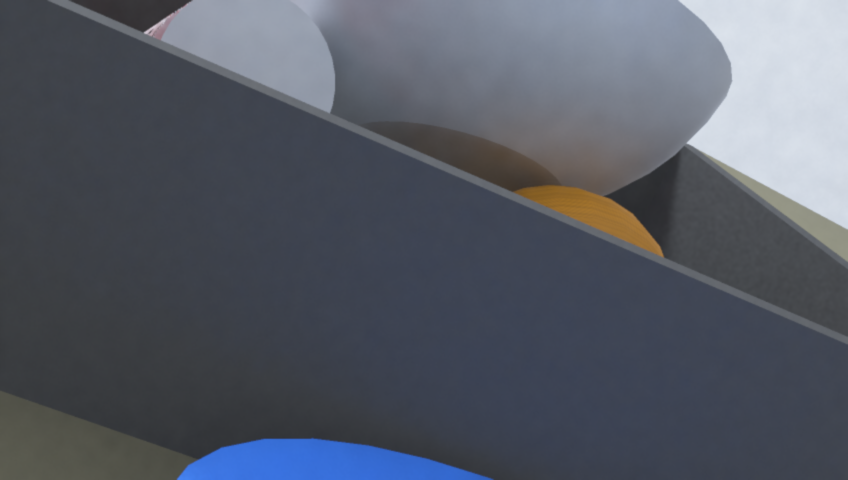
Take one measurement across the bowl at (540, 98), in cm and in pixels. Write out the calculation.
Actual span ≈ 10.8 cm
Edge pixels: (334, 98), (724, 98)
Span in pixels = 724 - 334 = 390 px
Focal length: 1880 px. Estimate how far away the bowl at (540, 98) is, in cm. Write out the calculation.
Distance from the camera = focal length * actual span / span in pixels = 1880 * 10.8 / 390 = 52.1 cm
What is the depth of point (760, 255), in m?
0.593
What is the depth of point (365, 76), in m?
0.489
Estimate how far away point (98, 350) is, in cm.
37.1
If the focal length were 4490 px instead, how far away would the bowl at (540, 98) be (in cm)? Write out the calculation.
Distance from the camera = focal length * actual span / span in pixels = 4490 * 10.8 / 390 = 124.3 cm
